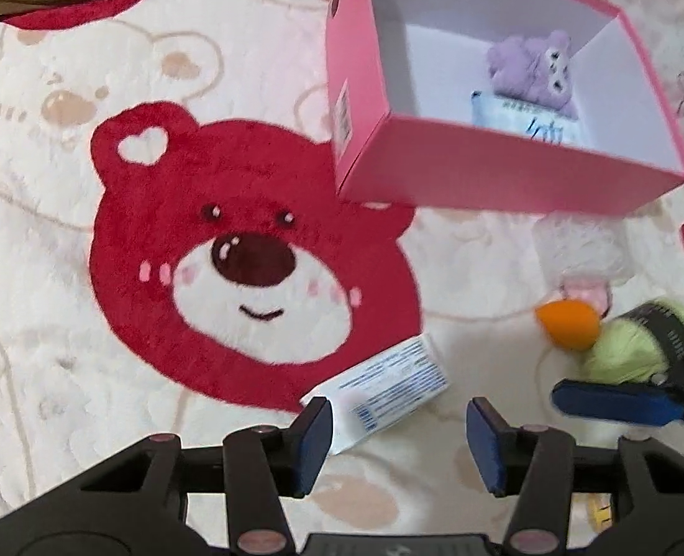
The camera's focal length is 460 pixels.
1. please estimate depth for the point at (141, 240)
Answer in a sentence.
From the look of it, the point at (141, 240) is 0.284 metres from the camera.
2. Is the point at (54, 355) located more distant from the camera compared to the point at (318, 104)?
no
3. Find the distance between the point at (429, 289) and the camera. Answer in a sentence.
From the look of it, the point at (429, 289) is 0.329 metres from the camera.
